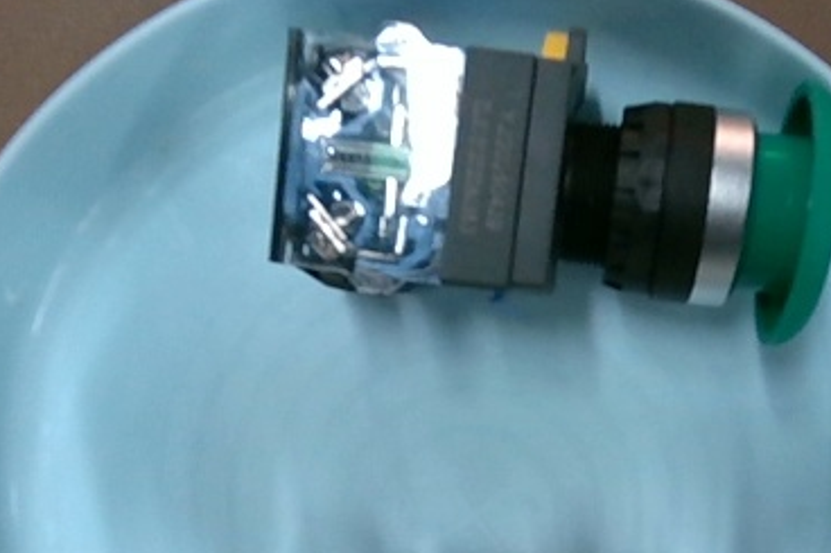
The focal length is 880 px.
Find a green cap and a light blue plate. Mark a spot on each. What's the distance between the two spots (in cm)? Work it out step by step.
Green cap: pixel (798, 174), depth: about 12.4 cm
Light blue plate: pixel (177, 450), depth: about 15.8 cm
Difference in the image plane: about 11.0 cm
Depth difference = 15.8 - 12.4 = 3.4 cm
Distance = sqrt(difference in the image plane^2 + depth difference^2) = sqrt(11.0^2 + 3.4^2) = 11.5 cm
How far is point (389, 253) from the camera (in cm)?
12.5
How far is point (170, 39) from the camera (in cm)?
13.1
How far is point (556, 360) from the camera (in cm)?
15.5
